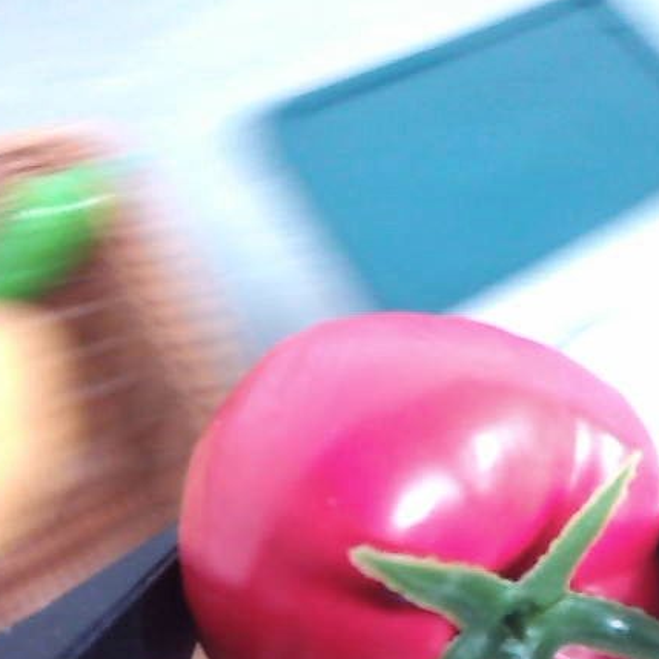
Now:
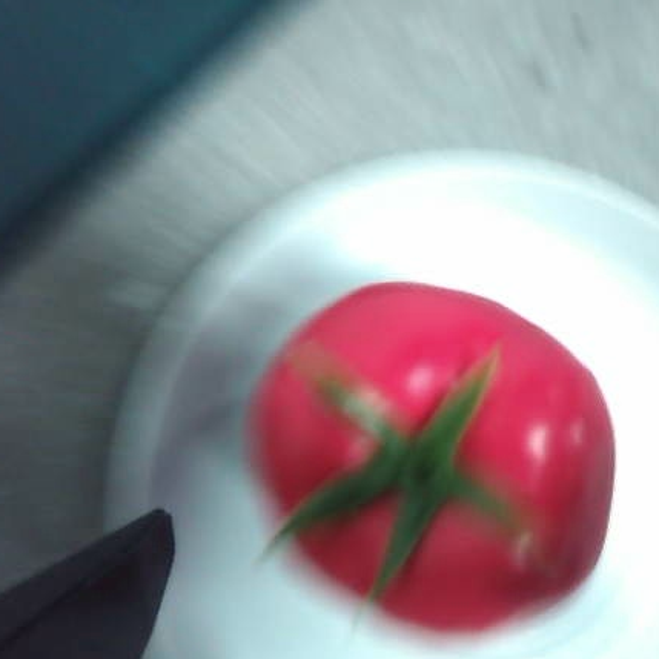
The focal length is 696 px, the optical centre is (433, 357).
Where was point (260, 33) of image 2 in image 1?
[649, 213]
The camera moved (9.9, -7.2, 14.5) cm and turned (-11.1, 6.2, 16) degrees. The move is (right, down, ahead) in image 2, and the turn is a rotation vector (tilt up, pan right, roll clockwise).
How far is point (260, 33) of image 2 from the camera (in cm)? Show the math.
In image 1: (649, 213)
Lens distortion: small
With the camera's turn undone = (649, 213) rotated by (11.1, -6.2, -16) degrees = (513, 24)
Disparity in x = 513 - 260 = 253 px
Pixels from centre = 513 - 433 = 80 px
Depth = (focal length * move right - pixels from centre * move ahead) / disparity = (696 * 9.9 - 80 * 14.5) / 253 = (6890.4 - 1160) / 253 = 5730.4 / 253 = 22.6 cm
